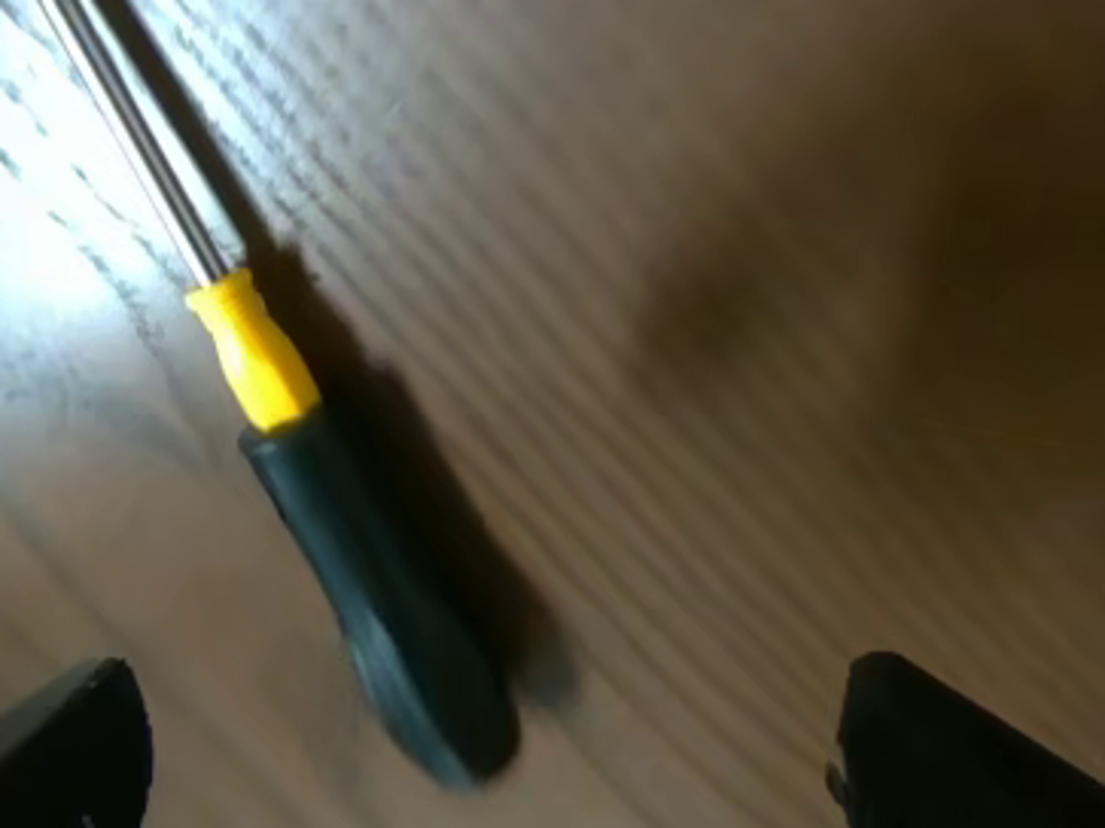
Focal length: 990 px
The black tool handle seen at (433, 680) has a depth from the camera of 6.6 inches.
The black tool handle seen at (433, 680) has a width of 0.7 inches.
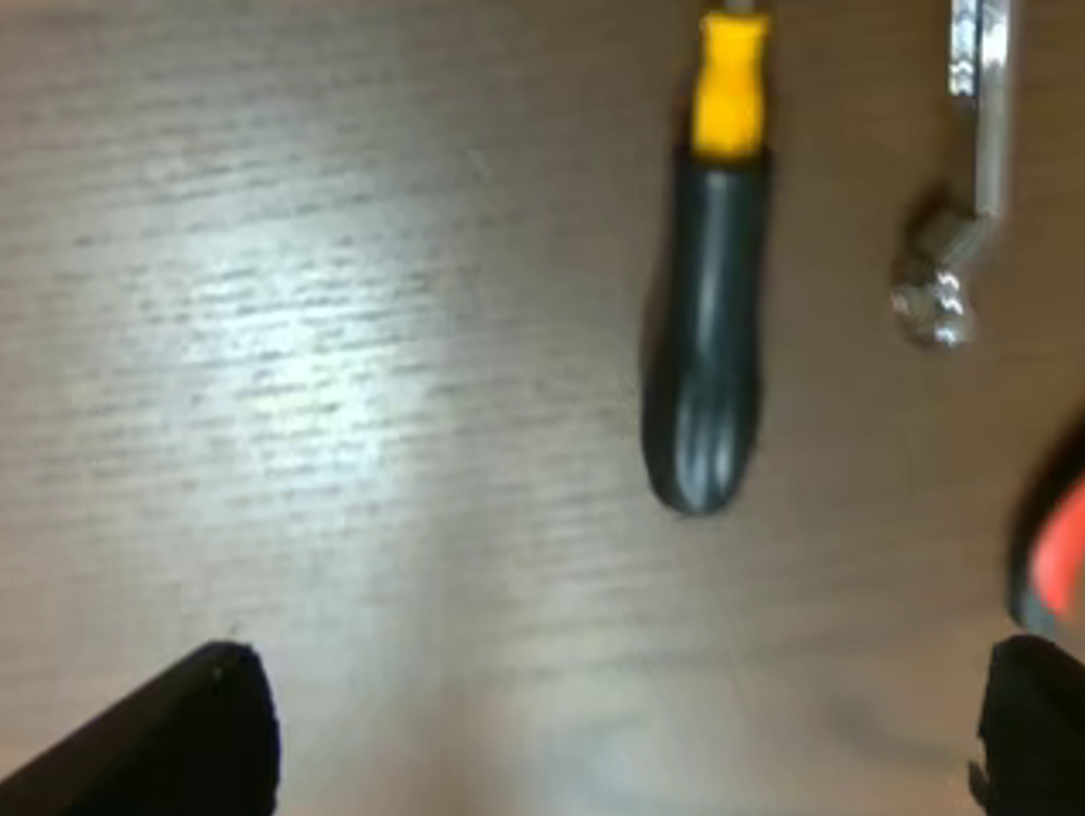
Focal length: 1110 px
The black tool handle seen at (704, 367) has a depth from the camera of 8.1 inches.
